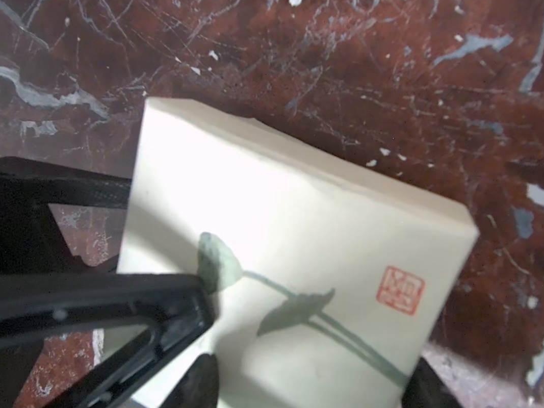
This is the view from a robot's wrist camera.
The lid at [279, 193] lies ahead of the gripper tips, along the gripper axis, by 1 centimetre.
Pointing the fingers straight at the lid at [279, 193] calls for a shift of 1 centimetre to the left and 5 centimetres up.
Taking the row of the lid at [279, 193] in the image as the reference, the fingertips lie below it.
